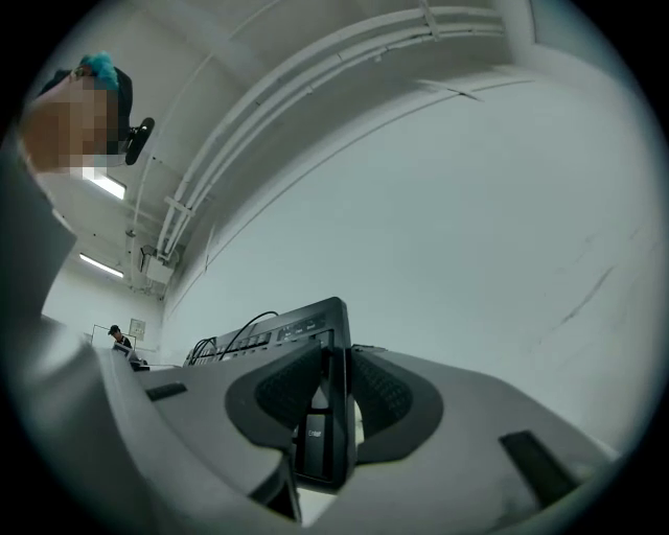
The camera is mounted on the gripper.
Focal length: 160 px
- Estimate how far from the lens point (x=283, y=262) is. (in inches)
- 28.3 inches
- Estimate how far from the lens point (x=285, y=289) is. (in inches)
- 25.6 inches
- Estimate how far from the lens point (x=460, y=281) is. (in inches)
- 13.3 inches
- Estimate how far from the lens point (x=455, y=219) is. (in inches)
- 15.3 inches
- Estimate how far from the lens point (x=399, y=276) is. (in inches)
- 16.9 inches
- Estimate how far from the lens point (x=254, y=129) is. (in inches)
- 39.3 inches
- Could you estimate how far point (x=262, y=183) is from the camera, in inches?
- 53.5 inches
